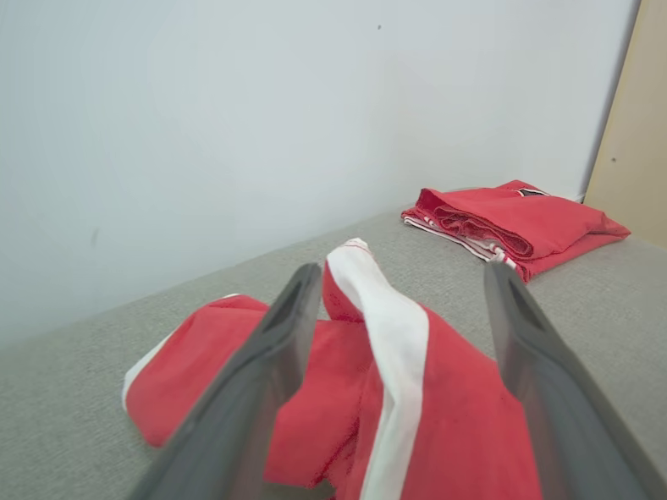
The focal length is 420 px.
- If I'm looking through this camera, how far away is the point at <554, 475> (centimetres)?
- About 6.0 centimetres
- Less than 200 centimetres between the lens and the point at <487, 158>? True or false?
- True
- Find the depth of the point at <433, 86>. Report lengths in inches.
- About 26.4 inches
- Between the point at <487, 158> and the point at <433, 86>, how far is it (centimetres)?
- About 24.4 centimetres
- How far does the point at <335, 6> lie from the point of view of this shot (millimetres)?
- About 524 millimetres
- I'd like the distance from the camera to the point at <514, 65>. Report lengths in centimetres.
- About 77.8 centimetres
